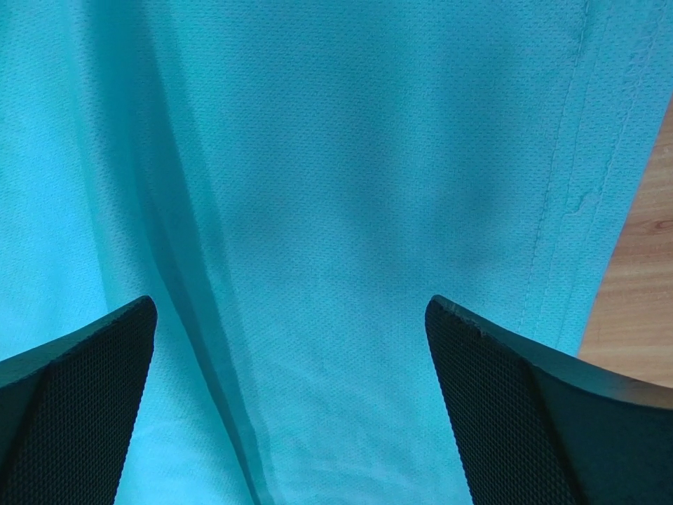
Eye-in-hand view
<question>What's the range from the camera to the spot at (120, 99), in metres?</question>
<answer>roughly 0.149m</answer>
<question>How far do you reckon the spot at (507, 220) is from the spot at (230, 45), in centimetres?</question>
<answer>roughly 10.9cm</answer>
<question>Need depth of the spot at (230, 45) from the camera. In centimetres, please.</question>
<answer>roughly 14.2cm</answer>
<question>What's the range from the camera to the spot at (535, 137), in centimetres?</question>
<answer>roughly 14.9cm</answer>
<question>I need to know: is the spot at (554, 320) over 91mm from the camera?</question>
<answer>yep</answer>
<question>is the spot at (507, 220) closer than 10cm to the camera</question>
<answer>nope</answer>
